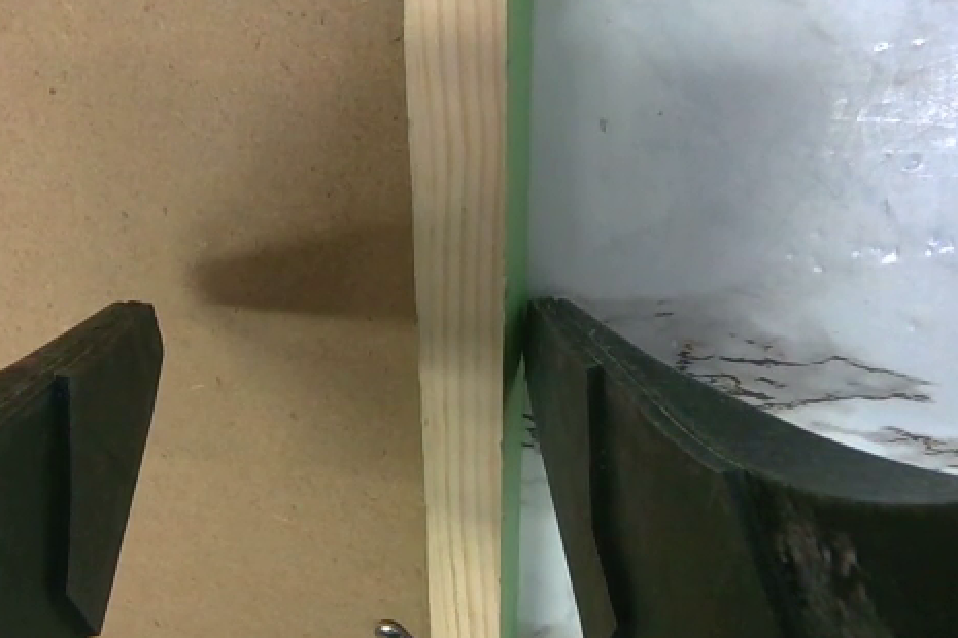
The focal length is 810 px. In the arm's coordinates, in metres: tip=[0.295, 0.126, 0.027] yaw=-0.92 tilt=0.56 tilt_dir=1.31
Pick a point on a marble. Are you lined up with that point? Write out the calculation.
Marble: pixel (783, 7)
Spot straight below the gripper: (354, 301)
Error right in the image ≈ 0.064 m
Error up in the image ≈ 0.058 m
Image right, in the arm's axes = (cos(yaw), sin(yaw)) = (cos(-0.92), sin(-0.92)) = (0.606, -0.796)
Image up, in the arm's axes = (-sin(yaw), cos(yaw)) = (0.796, 0.606)
Move = error right · image right + error up · image up = 0.064 · (0.606, -0.796) + 0.058 · (0.796, 0.606) = (0.085, -0.016) m
Goal = tip + move = (0.295, 0.126) + (0.085, -0.016) = (0.380, 0.110) m
Length of the move = √(0.085² + (-0.016)²) = 0.086 m
Lined up (within 0.02 m)? 0.086 ≥ 0.02, so no
